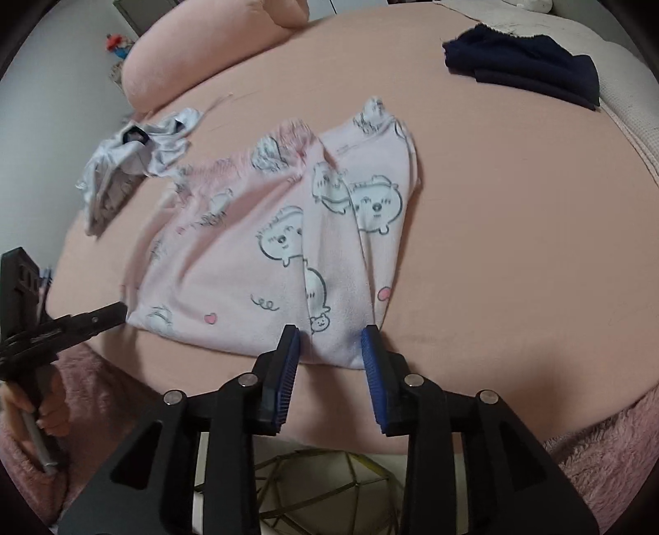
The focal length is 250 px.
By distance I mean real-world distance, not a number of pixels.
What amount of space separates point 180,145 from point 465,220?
0.433m

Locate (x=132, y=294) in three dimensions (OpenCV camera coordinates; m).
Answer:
(-0.184, 0.023, 0.186)

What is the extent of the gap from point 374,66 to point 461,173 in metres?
0.261

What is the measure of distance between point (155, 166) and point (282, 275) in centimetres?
38.2

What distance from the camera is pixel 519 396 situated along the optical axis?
8.7 cm

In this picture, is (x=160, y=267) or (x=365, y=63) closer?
(x=160, y=267)

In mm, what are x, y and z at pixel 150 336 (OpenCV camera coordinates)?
(-160, 61, 184)

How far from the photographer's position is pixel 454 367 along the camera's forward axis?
0.106 metres

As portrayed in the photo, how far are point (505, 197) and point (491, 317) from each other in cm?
8.3

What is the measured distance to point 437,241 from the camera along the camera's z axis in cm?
13.8

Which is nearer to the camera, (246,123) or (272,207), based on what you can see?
(272,207)

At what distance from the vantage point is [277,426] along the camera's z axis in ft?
0.205

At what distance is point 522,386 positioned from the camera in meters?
0.088

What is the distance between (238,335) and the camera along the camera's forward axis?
139mm

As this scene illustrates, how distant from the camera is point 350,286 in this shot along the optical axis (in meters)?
0.125

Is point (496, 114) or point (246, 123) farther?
point (246, 123)

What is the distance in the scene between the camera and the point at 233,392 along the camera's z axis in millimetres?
67

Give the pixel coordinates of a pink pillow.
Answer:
(205, 49)
